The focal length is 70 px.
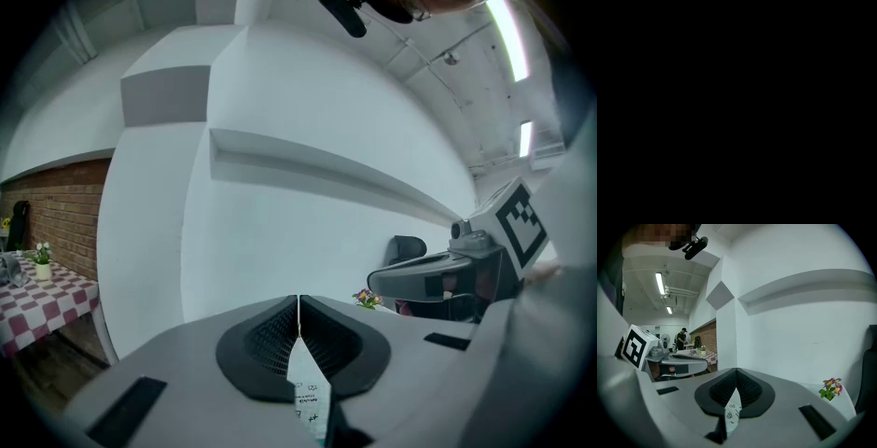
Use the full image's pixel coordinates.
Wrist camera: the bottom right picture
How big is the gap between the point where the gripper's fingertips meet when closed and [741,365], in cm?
55.6

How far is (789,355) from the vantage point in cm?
41.5

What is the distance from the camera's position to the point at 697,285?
6.052ft

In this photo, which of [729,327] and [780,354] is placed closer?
[780,354]

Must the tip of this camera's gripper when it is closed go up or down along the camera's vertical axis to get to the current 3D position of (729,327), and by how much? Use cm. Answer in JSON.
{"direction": "up", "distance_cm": 12.9}

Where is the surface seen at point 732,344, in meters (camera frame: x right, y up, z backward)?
(-0.042, -0.085, -0.620)

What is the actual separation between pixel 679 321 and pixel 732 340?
506.2 centimetres

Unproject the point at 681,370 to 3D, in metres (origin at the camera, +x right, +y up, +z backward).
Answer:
(-0.108, -0.070, -0.098)

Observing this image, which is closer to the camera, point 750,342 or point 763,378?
point 763,378

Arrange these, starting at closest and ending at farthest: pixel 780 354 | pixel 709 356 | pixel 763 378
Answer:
pixel 763 378 → pixel 780 354 → pixel 709 356

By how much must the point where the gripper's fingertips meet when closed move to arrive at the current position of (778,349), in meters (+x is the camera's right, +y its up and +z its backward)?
(0.350, -0.067, -0.374)

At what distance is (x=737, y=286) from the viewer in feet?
1.904

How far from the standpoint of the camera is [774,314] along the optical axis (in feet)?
1.636

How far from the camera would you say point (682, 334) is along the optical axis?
105.32 inches

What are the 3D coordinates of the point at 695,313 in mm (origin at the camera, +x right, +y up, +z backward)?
(-1637, 856, -2281)

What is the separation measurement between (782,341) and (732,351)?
0.444 metres

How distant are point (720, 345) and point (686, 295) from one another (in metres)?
2.622

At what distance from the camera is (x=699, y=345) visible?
7.082 feet

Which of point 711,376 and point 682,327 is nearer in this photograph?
point 711,376

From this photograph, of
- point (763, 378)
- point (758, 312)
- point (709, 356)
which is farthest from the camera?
point (709, 356)

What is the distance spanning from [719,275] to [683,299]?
12.287ft

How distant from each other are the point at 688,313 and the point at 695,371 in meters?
5.294

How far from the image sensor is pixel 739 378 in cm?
9.5

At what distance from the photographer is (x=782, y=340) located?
46.1 centimetres

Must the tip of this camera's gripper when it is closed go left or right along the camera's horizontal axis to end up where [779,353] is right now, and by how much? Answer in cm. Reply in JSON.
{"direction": "right", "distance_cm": 35.4}

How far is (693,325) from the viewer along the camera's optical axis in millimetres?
2596

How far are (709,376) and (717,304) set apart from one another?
0.853 m
